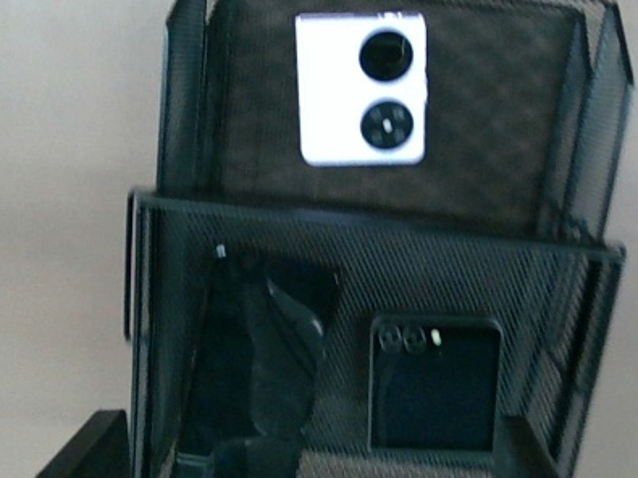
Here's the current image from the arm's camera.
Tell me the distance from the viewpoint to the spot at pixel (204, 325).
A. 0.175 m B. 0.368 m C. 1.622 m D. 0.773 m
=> B
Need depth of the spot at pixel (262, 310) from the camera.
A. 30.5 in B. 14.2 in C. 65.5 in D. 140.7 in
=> B
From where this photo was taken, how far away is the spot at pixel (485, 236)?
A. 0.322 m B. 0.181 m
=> A
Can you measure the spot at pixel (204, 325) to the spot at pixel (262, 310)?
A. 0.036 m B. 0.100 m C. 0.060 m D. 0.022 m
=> A
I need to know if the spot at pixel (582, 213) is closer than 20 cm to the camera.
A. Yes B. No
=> B
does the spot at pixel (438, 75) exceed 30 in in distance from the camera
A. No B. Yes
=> A
